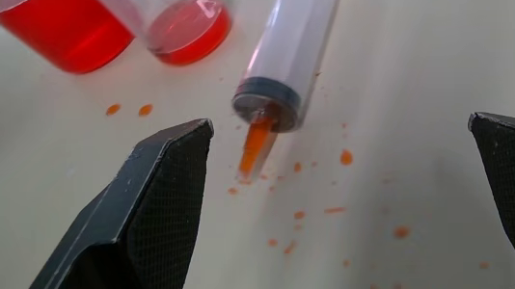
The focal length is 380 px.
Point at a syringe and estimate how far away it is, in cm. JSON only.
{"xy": [273, 92], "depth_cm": 19.4}
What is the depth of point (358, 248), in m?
0.158
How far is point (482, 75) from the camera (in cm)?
18.2
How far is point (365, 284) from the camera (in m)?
0.149
